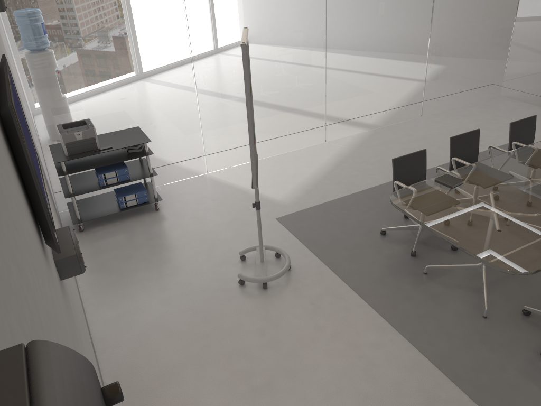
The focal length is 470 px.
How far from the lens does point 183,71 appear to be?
5510mm

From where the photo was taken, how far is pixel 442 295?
3908mm

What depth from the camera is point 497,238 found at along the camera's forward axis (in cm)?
335

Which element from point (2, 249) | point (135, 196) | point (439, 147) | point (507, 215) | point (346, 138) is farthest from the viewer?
point (346, 138)

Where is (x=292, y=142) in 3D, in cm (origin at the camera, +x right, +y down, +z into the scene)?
(31, -86, 668)

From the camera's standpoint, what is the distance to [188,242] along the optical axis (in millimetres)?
4824

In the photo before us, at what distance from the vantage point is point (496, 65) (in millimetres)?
8011

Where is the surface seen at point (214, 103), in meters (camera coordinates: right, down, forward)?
(-0.70, -1.25, 5.87)

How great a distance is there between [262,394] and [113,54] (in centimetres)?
385

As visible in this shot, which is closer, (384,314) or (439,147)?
(384,314)

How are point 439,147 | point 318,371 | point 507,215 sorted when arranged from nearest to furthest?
point 318,371 → point 507,215 → point 439,147

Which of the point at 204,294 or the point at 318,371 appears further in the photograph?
the point at 204,294

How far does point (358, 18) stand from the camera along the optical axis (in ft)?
20.8

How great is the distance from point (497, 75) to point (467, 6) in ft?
5.08

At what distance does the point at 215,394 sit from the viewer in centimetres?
319

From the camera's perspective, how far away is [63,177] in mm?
5282

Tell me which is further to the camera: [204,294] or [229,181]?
[229,181]

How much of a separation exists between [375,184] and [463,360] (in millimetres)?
2748

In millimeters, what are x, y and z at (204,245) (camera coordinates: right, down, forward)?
(-669, 427, 4766)

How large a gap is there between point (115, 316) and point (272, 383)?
149 centimetres

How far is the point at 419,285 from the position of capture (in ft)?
13.3

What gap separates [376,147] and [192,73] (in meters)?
2.78

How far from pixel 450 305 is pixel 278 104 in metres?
3.57
